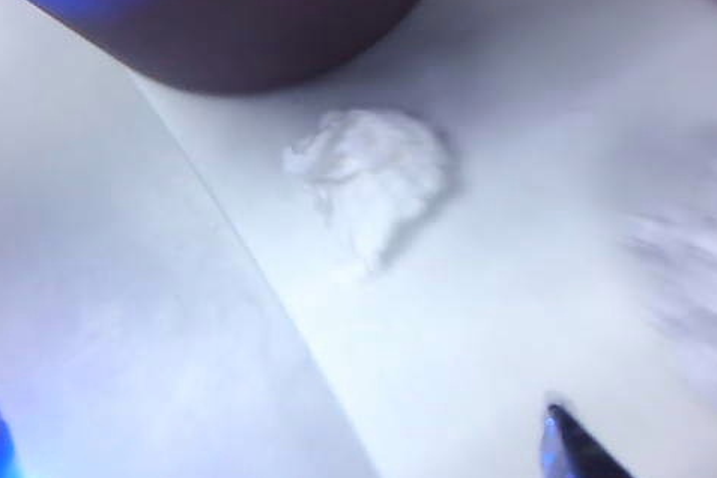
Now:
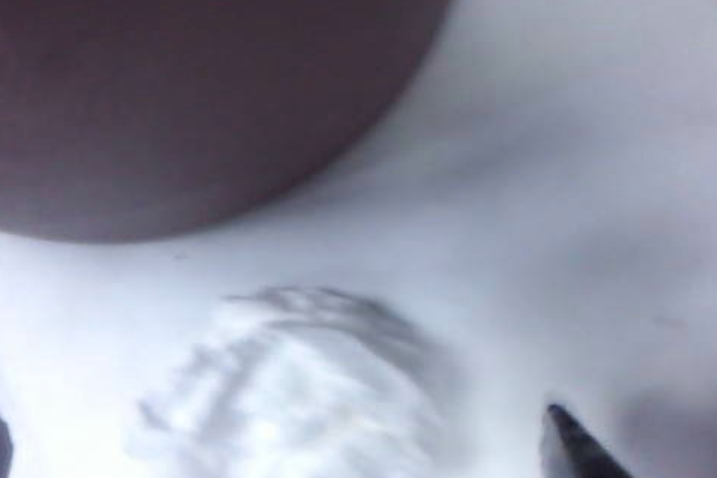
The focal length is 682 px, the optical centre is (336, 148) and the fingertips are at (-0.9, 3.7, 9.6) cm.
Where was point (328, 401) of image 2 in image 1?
[388, 145]
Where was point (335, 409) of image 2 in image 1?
[392, 150]
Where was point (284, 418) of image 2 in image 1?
[364, 154]
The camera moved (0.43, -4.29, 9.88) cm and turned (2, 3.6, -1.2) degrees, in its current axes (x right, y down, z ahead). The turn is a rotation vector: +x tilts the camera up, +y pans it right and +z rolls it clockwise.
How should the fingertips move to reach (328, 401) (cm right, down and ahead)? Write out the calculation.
In image 1: (388, 145)
Lens distortion: small
Without the rotation = (388, 145) rotated by (-2, -3.6, 1.2) degrees = (345, 169)
Shift in y = 169 − 401 = -232 px
Pixels from centre = 169 − 148 = 21 px
Depth = (focal length × move down − pixels from centre × move ahead) / shift = (682 × (-4.29) − 21 × 9.88) / (-232) = (-2925.78 − 207.48) / (-232) = -3133.26 / (-232) = 13.5 cm
Right of the camera = (x − centre x) × depth / focal length = (328 − 336) × 13.5 / 682 = -0.2 cm
Down from the camera = (y − centre y) × depth / focal length = (401 − 148) × 13.5 / 682 = 5.0 cm
From the fingertips = (right, down, depth) − fingertips = (-0.2, 5.0, 13.5) − (-0.9, 3.7, 9.6) = (0.7, 1.3, 3.9) cm
If I closed now, would that point be between the fingertips? no
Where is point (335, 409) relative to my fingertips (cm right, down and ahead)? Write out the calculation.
In image 1: (392, 150)
Lens distortion: small
Without the rotation = (392, 150) rotated by (-2, -3.6, 1.2) degrees = (349, 175)
Shift in y = 175 − 409 = -234 px
Pixels from centre = 175 − 148 = 27 px
Depth = (focal length × move down − pixels from centre × move ahead) / shift = (682 × (-4.29) − 27 × 9.88) / (-234) = (-2925.78 − 266.76) / (-234) = -3192.54 / (-234) = 13.6 cm
Right of the camera = (x − centre x) × depth / focal length = (335 − 336) × 13.6 / 682 = 0.0 cm
Down from the camera = (y − centre y) × depth / focal length = (409 − 148) × 13.6 / 682 = 5.2 cm
From the fingertips = (right, down, depth) − fingertips = (0.0, 5.2, 13.6) − (-0.9, 3.7, 9.6) = (0.9, 1.5, 4.0) cm
If I closed now, would that point be between the fingertips? no
